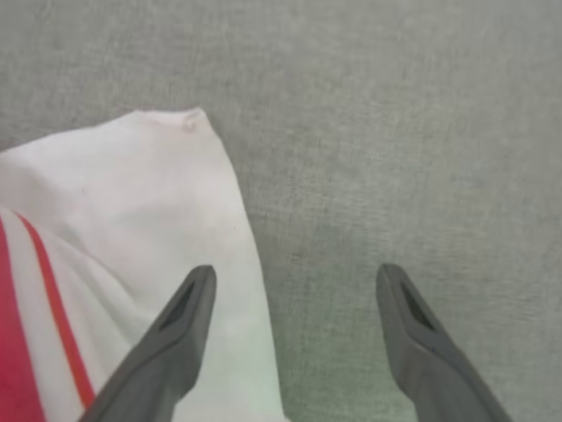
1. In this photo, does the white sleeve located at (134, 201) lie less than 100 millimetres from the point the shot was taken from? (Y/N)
N
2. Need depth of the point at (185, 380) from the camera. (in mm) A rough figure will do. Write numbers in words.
Eighty-four millimetres
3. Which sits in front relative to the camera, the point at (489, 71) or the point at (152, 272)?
The point at (152, 272)
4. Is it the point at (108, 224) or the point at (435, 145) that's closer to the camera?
The point at (108, 224)
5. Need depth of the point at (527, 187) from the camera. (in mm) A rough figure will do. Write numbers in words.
Two hundred three millimetres
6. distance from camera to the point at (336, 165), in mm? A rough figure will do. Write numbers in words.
One hundred seventy-eight millimetres
